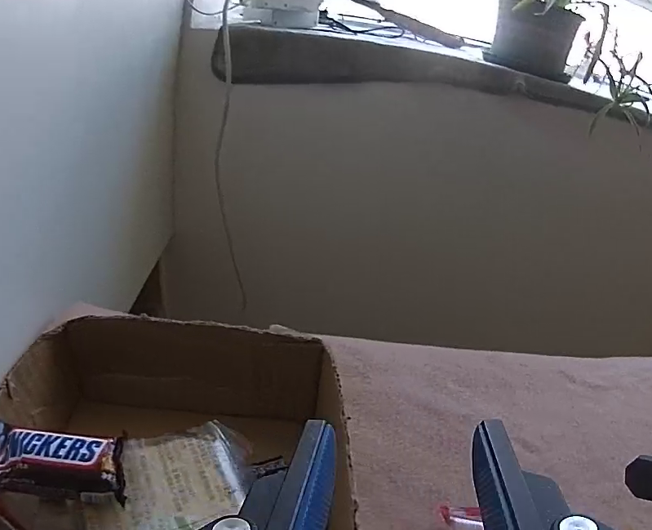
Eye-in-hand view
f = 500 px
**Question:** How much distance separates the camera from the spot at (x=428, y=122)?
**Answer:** about 67 cm

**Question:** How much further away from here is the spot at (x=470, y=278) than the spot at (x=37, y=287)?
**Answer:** about 42 cm

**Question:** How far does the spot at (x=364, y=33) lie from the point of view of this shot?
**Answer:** about 88 cm

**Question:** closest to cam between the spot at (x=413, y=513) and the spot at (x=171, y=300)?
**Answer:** the spot at (x=413, y=513)

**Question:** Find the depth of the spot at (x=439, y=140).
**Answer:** about 68 cm

